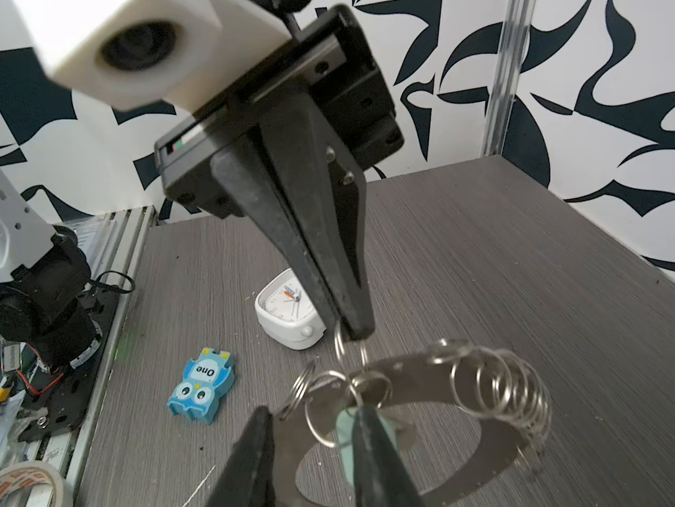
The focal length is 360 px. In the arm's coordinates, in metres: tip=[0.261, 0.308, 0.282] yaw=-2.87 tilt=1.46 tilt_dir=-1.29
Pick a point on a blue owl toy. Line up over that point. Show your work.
Blue owl toy: at (193, 401)
Going straight down, the gripper lands: below the picture
Error right in the picture ≈ -0.141 m
Error up in the picture ≈ 0.164 m
Picture right, in the arm's axes = (cos(yaw), sin(yaw)) = (cos(-2.87), sin(-2.87)) = (-0.963, -0.268)
Picture up, in the arm's axes = (-sin(yaw), cos(yaw)) = (0.268, -0.963)
Move = error right · picture right + error up · picture up = -0.141 · (-0.963, -0.268) + 0.164 · (0.268, -0.963) = (0.180, -0.120) m
Target = tip + move = (0.261, 0.308) + (0.180, -0.120) = (0.441, 0.188) m
Length of the move = √(0.180² + (-0.120)²) = 0.216 m
Lined up to begin with (within 0.02 m)? 0.216 ≥ 0.02, so no
